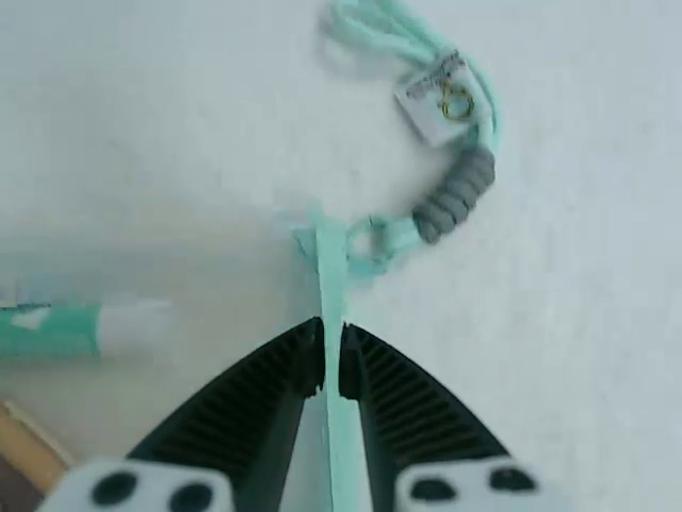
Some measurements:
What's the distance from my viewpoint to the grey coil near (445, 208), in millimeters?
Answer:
I'd say 184 millimeters.
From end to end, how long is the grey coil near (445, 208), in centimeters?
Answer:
I'd guess 4.3 centimeters.
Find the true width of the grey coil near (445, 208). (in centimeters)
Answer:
That'd be about 1.6 centimeters.
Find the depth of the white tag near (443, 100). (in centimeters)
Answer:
19.6 centimeters.
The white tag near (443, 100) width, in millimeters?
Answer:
I'd say 31 millimeters.
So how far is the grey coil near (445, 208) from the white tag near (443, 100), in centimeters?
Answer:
approx 4.7 centimeters
